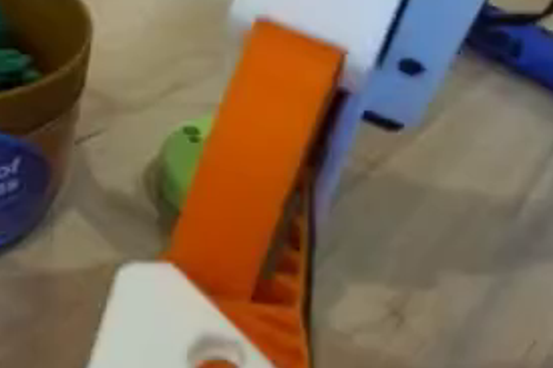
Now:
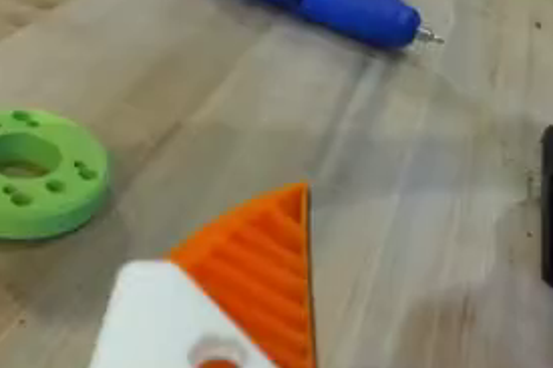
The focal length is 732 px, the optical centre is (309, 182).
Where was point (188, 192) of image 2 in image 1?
[385, 217]
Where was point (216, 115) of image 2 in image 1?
[420, 152]
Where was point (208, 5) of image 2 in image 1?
hidden
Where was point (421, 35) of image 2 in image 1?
out of view
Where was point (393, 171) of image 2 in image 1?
out of view
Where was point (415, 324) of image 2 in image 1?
out of view
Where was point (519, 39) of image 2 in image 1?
out of view
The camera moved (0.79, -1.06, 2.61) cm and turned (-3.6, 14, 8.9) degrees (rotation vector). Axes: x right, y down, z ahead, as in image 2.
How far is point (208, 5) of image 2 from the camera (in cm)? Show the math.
Match in image 1: hidden, so can't triangulate
Depth by eye ≈ 61.4 cm
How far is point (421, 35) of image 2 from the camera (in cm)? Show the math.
Match in image 1: out of view, so can't triangulate
Depth by eye ≈ 68.8 cm
